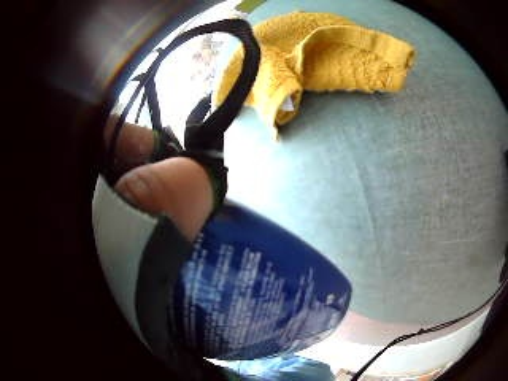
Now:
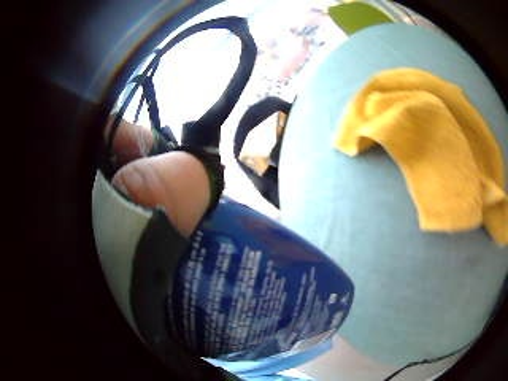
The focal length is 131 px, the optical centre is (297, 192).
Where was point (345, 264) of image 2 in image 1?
[263, 206]
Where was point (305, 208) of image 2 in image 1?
[234, 175]
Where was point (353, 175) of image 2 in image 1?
[241, 133]
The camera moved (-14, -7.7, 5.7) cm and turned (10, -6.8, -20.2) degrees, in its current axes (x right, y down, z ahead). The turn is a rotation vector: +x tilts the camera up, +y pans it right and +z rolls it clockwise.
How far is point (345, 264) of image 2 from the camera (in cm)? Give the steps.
Match in image 1: (263, 206)
Lens distortion: too large to triangulate
Depth ≈ 20.2 cm
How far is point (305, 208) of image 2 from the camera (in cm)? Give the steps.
Match in image 1: (234, 175)
Lens distortion: too large to triangulate
Depth ≈ 30.9 cm
